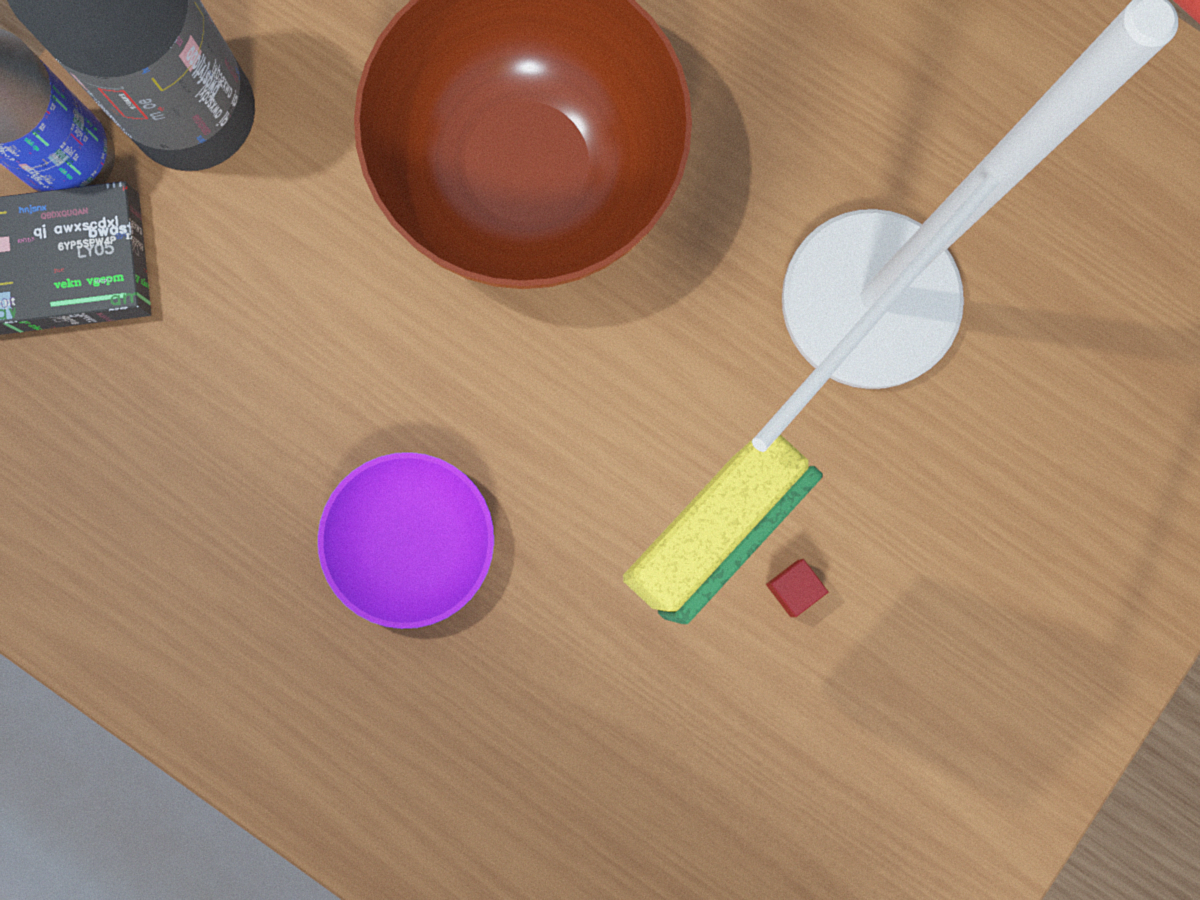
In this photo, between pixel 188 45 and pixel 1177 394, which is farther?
pixel 1177 394

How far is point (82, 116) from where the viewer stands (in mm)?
780

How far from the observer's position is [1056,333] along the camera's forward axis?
837 millimetres

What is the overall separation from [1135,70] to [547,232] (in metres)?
0.43

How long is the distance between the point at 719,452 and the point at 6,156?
41.9 cm

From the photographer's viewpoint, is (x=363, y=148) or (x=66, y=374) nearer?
(x=363, y=148)

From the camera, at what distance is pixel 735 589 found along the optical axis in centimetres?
81.7

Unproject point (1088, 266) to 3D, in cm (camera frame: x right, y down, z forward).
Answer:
(28.9, -10.9, 84.2)

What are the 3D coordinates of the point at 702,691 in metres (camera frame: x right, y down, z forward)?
(0.058, 0.137, 0.810)

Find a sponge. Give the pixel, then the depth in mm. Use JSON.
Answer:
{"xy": [721, 529], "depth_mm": 504}

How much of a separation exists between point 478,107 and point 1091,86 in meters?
0.44

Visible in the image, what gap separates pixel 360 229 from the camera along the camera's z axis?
0.83m

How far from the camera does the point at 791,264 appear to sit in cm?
82.6

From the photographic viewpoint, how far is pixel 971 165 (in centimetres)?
84.7

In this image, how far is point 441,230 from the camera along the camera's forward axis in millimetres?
811

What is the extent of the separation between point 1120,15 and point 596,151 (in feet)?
1.42

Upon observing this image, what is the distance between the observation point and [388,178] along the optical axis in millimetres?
795

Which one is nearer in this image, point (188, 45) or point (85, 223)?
point (188, 45)
